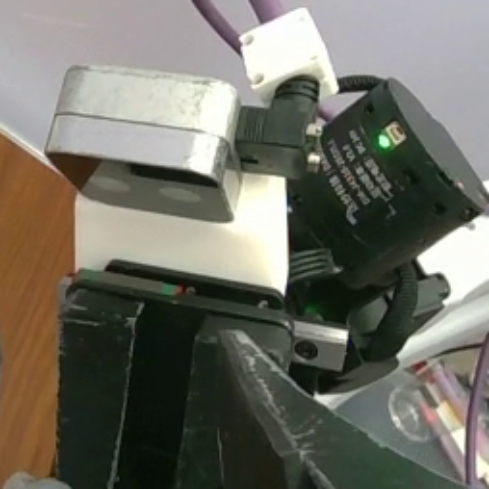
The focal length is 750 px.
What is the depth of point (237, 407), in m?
0.112
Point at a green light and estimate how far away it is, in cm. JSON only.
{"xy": [384, 141], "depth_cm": 24.7}
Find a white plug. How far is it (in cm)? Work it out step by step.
Location: (287, 52)
Opposite edges: (246, 76), (324, 48)
Span in the image = sqrt((324 - 246)^2 + (76 - 48)^2) = 83 px
Real span: about 1.9 cm
Depth = focal length * real span / span in the image = 750 * 1.9 / 83 = 17.2 cm
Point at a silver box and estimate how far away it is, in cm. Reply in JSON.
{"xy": [143, 133], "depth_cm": 16.5}
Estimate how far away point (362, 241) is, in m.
0.256
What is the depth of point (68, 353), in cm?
19.4
